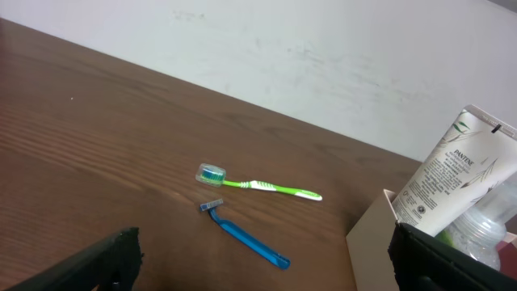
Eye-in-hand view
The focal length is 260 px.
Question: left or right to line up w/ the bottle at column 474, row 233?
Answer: The side of the gripper that the bottle at column 474, row 233 is on is the right.

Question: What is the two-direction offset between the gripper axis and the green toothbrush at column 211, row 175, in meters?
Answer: The sideways and vertical offset from the gripper's axis to the green toothbrush at column 211, row 175 is 0.064m to the left and 0.112m down.

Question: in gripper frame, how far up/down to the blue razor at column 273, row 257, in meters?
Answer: The TCP, moving up or down in the tool frame to center on the blue razor at column 273, row 257, needs to go 0.158m down.

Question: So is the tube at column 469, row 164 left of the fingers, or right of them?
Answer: The lateral correction needed for the tube at column 469, row 164 is to the right.

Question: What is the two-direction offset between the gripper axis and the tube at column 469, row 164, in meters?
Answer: The sideways and vertical offset from the gripper's axis to the tube at column 469, row 164 is 0.186m to the right and 0.044m down.

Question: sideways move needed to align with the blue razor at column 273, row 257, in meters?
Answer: With respect to the gripper tips, the lateral displacement of the blue razor at column 273, row 257 is 0.014m to the right.

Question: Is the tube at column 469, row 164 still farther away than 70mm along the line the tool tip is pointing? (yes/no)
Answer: yes

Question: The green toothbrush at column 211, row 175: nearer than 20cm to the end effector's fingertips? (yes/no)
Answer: no

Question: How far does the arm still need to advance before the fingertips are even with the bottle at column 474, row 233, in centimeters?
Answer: Measured along the approach axis, the fingertips are short of the bottle at column 474, row 233 by 11.3cm.

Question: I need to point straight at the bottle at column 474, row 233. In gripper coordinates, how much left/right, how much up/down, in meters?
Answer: Aligning the claw with the bottle at column 474, row 233 in the tool frame takes 0.202m to the right and 0.109m down.

